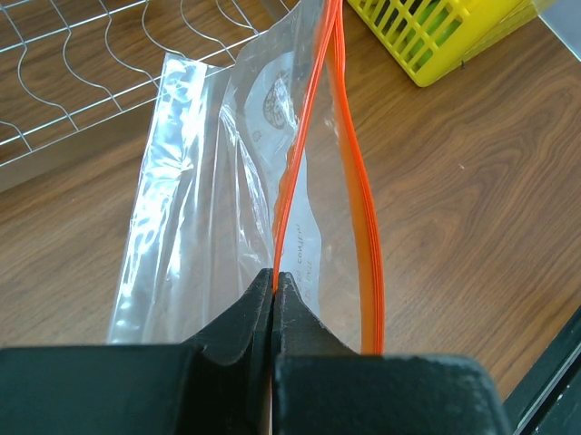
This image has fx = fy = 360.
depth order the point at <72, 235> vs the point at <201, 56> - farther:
The point at <201, 56>
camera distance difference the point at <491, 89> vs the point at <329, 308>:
11.2 cm
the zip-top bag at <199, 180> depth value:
33.9 cm
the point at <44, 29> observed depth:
35.7 cm
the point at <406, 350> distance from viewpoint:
34.7 cm
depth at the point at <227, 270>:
32.4 cm
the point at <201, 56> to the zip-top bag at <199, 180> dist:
14.8 cm
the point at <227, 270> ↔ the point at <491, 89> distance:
40.4 cm
